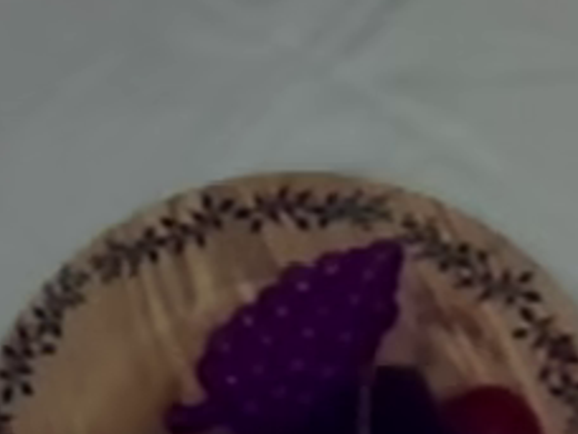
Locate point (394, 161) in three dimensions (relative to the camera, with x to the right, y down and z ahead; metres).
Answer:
(0.053, -0.028, 0.499)

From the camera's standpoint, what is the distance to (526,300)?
0.449 metres

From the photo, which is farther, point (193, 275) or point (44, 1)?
point (44, 1)

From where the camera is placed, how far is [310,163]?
50.2 centimetres

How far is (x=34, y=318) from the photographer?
458 millimetres

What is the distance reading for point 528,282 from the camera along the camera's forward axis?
45.1 centimetres

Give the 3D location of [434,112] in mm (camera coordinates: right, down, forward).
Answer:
(76, -54, 511)

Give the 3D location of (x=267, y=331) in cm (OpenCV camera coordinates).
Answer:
(-0.9, 4.7, 40.9)

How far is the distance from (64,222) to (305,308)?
0.155 metres

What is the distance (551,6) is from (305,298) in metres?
0.241

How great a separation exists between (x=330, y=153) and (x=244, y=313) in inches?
4.81

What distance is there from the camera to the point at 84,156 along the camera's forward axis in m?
0.516

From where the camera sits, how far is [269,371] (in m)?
0.407

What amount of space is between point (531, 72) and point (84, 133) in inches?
9.54

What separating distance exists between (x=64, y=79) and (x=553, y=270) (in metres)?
0.283

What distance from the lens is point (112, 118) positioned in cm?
52.6

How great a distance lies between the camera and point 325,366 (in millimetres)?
408

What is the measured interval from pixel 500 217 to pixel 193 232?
0.151 meters

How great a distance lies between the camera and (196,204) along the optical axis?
485 mm
